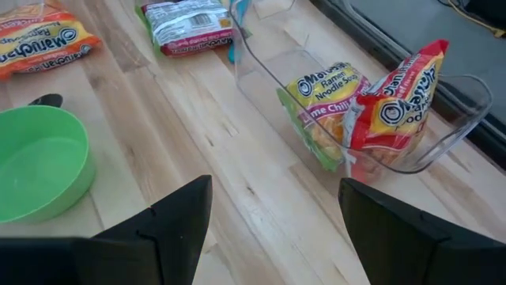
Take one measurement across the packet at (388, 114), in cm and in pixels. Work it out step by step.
True span ~ 11.1 cm
Edges: (370, 154), (418, 51)
Span in the image = sqrt((418 - 370)**2 + (154 - 51)**2) = 114 px
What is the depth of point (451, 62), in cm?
181.1
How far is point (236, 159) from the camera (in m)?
0.306
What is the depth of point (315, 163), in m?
0.313
